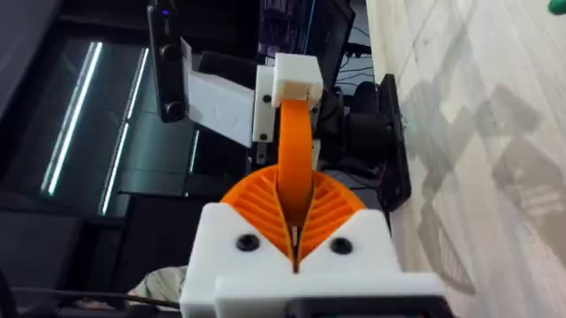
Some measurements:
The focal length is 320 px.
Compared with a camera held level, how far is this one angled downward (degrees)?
4
